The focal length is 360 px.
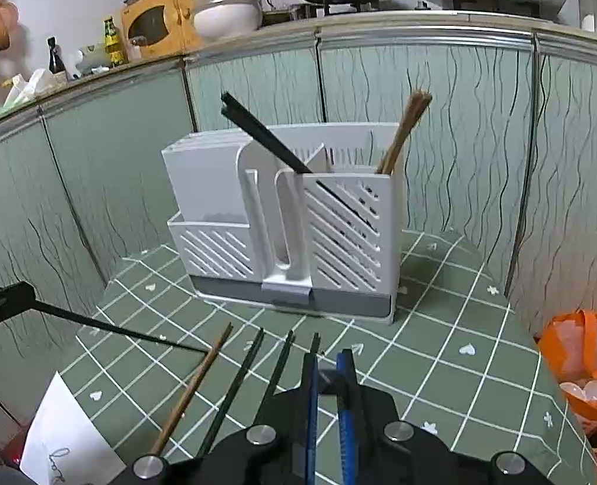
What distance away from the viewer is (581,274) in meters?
0.587

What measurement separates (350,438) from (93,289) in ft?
3.184

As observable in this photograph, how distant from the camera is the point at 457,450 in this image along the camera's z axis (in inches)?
8.81

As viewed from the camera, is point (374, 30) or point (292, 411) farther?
point (374, 30)

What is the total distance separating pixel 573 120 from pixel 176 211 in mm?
1045

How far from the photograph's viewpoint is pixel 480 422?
23.9cm

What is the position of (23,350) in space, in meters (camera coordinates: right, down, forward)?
(-0.702, 0.246, 0.683)

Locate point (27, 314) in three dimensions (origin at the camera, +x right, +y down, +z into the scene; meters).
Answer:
(-0.672, 0.155, 0.693)

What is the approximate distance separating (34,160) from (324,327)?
0.762 metres

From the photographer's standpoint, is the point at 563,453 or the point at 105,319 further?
the point at 105,319

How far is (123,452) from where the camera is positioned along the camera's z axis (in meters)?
0.260

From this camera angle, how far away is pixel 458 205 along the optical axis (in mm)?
718

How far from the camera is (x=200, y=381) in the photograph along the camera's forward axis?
32.3cm

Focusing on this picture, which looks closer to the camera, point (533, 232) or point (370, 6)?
point (533, 232)

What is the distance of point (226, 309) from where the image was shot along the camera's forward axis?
1.351ft

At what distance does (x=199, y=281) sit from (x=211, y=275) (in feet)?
0.091

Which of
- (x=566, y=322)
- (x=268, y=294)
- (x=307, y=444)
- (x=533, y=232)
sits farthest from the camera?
(x=533, y=232)

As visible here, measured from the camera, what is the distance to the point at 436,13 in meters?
0.547

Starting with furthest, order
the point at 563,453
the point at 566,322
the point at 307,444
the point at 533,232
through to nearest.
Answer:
the point at 533,232
the point at 566,322
the point at 563,453
the point at 307,444

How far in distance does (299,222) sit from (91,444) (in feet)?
0.980

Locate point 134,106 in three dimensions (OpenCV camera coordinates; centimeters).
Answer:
(-44.7, -37.6, 86.2)

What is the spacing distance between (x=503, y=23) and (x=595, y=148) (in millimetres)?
277

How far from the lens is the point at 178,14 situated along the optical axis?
1060 mm
